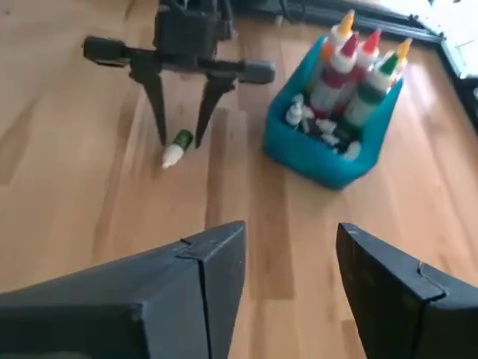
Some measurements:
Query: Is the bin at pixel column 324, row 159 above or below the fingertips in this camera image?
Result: above
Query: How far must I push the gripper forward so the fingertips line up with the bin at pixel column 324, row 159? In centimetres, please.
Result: 23.0
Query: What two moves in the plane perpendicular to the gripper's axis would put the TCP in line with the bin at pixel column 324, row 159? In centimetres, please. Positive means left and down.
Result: (-5.1, 4.2)
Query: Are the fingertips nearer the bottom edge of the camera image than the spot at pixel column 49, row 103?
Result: yes
